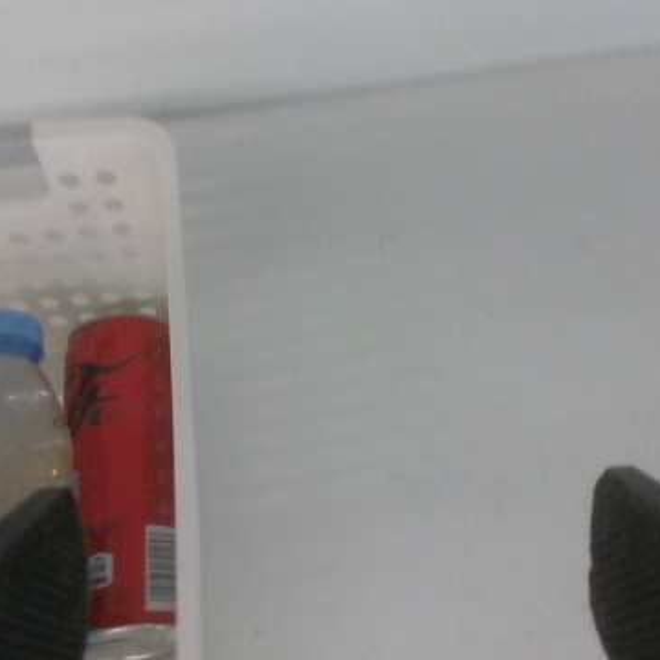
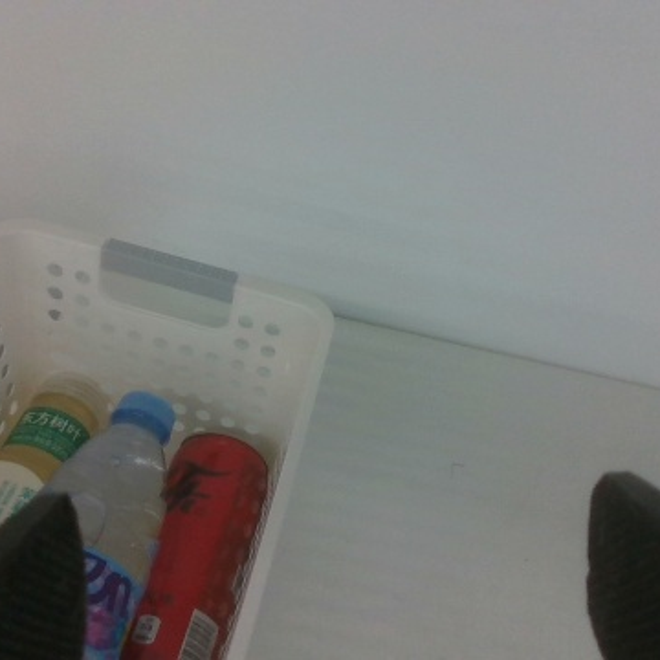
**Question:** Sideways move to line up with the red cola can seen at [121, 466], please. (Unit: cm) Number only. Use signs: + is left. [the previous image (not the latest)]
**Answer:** 8.3

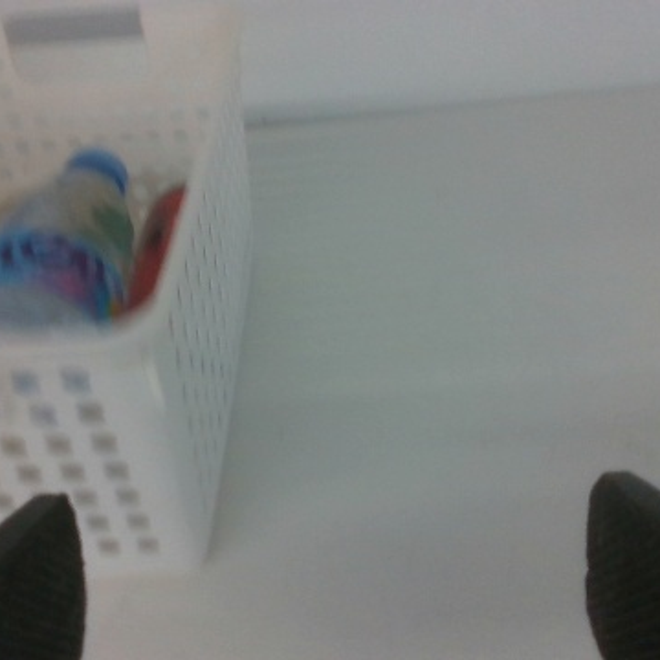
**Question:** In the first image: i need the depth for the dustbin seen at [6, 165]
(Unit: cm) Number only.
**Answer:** 33.9

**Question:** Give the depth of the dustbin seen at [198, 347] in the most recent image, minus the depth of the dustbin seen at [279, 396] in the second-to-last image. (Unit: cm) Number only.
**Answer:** -14.6

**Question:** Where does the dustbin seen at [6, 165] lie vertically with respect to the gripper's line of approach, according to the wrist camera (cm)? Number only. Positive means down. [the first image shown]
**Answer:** -1.3

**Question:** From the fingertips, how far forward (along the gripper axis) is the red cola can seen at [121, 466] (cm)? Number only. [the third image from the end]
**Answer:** 19.4

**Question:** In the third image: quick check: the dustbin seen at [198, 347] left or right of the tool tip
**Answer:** left

